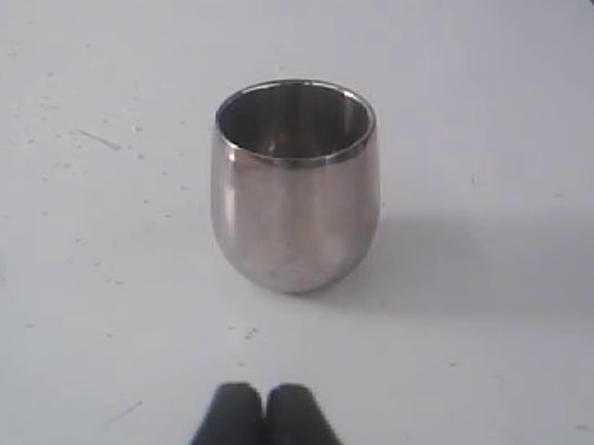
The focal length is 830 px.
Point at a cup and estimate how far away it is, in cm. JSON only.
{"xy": [296, 189], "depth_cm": 32.2}
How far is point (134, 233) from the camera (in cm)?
39.5
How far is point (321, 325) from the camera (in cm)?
34.2
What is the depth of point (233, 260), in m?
0.359
